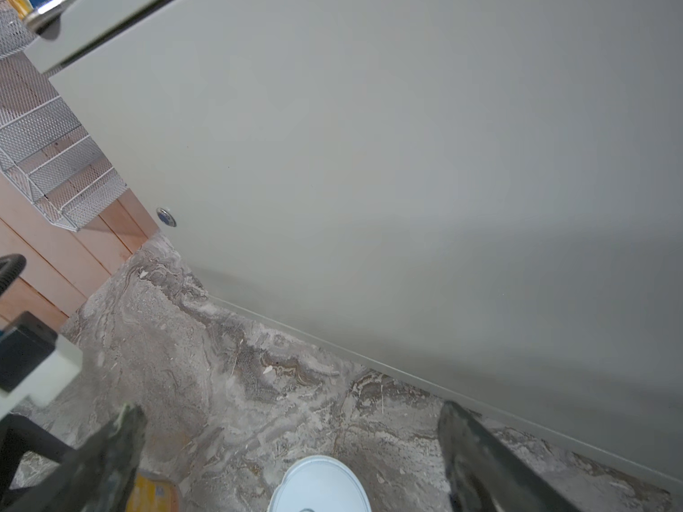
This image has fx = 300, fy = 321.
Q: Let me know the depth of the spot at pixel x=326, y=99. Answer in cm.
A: The camera is 14.4 centimeters from the spot at pixel x=326, y=99.
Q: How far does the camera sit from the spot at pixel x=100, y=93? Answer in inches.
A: The spot at pixel x=100, y=93 sits about 8.5 inches away.
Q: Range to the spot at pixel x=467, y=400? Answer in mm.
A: Close to 289 millimeters.
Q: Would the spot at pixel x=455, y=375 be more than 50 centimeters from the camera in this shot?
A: Nope.
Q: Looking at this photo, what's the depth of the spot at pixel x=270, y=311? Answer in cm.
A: 36.8 centimeters, roughly.
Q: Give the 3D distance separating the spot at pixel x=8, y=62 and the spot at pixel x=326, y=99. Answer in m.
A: Estimated: 0.670 meters.
